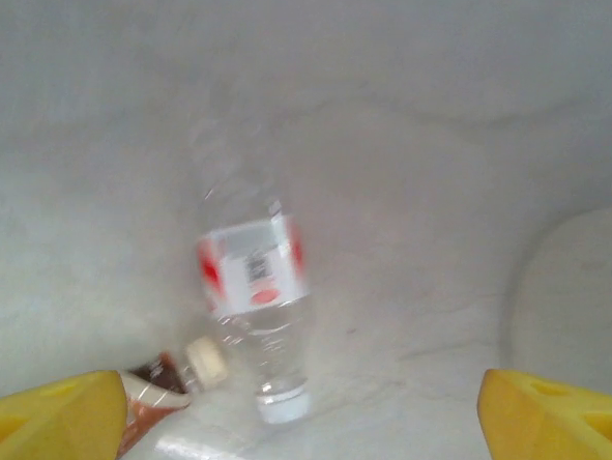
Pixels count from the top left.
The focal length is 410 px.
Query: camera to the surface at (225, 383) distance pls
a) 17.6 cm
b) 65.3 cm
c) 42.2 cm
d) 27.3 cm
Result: d
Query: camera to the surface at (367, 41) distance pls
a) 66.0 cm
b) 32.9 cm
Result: b
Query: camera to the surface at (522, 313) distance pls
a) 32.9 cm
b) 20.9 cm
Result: a
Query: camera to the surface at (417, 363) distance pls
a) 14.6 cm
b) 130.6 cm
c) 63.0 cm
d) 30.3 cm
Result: d
